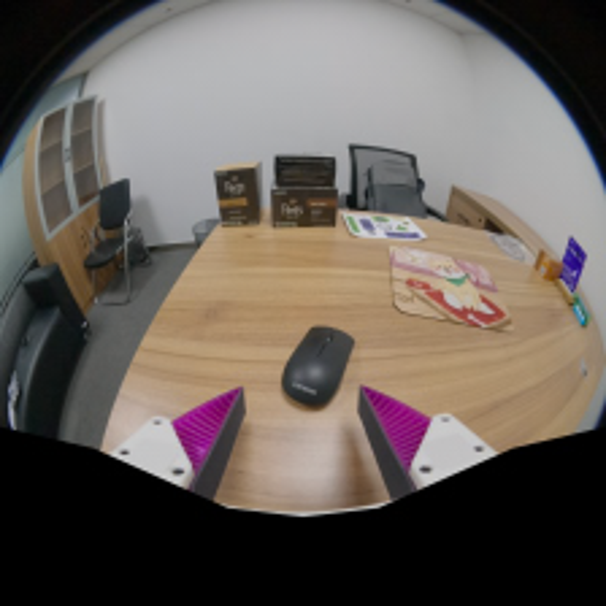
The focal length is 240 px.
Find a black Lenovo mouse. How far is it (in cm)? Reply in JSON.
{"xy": [312, 374], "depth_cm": 22.7}
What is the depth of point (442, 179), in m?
1.412
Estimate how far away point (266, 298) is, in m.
0.352
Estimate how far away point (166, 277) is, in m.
1.613
